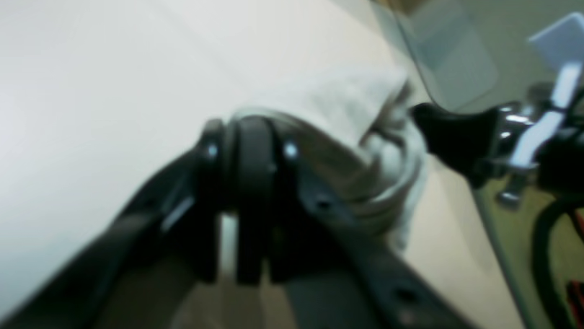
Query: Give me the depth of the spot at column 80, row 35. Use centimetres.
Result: 29.2 cm, roughly.
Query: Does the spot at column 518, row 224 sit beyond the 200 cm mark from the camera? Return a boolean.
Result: false
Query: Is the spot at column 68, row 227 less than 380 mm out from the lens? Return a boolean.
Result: true
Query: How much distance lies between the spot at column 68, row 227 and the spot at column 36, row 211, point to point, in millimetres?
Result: Roughly 21 mm in a straight line.
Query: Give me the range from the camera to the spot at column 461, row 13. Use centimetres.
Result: Close to 86.8 cm.
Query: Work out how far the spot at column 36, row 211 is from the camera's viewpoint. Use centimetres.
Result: The depth is 21.2 cm.
